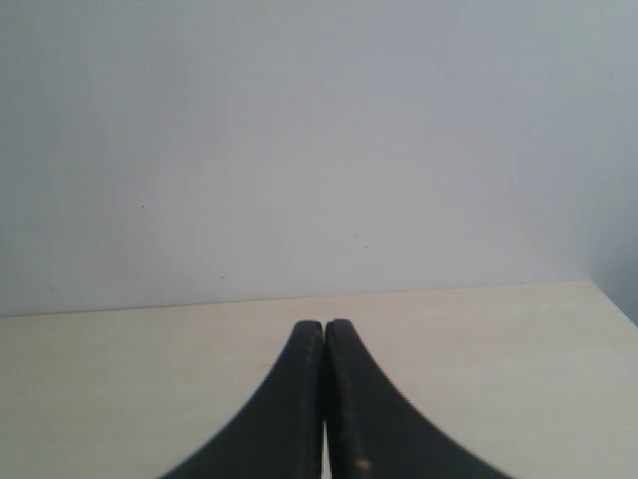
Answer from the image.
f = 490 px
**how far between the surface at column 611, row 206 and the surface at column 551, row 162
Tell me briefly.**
Approximately 116 millimeters.

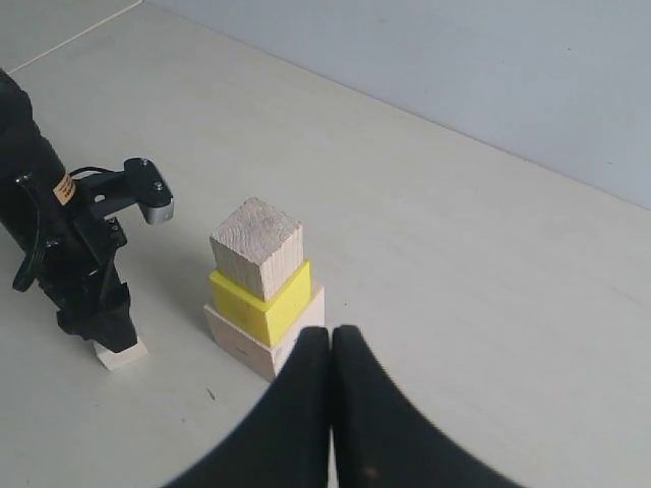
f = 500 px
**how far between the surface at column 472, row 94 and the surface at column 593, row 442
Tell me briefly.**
Approximately 430 millimeters.

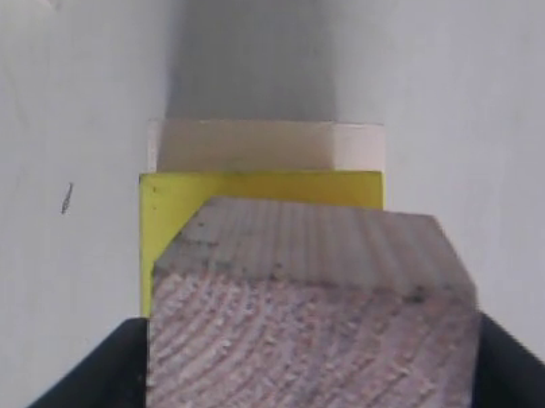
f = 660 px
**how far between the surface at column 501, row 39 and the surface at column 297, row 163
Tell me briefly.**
Approximately 151 millimeters.

